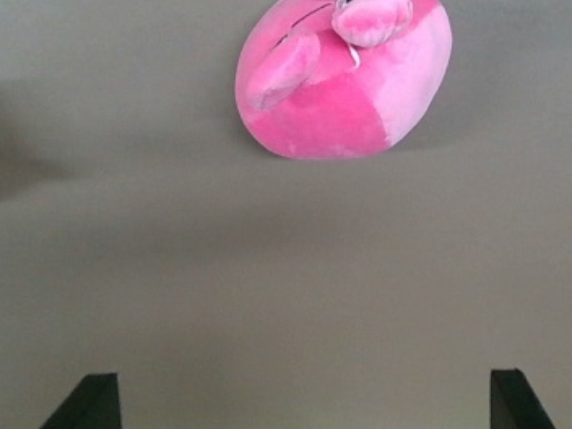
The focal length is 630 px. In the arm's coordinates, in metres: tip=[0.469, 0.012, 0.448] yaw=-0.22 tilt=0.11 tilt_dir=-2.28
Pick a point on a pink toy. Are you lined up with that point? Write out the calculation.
Pink toy: at (342, 62)
Spot straight below the gripper: (351, 140)
Gap right in the picture ≈ -0.005 m
Gap up in the picture ≈ 0.061 m
Picture right, in the arm's axes = (cos(yaw), sin(yaw)) = (cos(-0.22), sin(-0.22)) = (0.976, -0.218)
Picture up, in the arm's axes = (-sin(yaw), cos(yaw)) = (0.218, 0.976)
Move = gap right × picture right + gap up × picture up = -0.005 × (0.976, -0.218) + 0.061 × (0.218, 0.976) = (0.008, 0.061) m
New position = tip + move = (0.469, 0.012) + (0.008, 0.061) = (0.477, 0.073) m
Length of the move = √(0.008² + 0.061²) = 0.062 m
Lined up (within 0.02 m)? 0.062 ≥ 0.02, so no
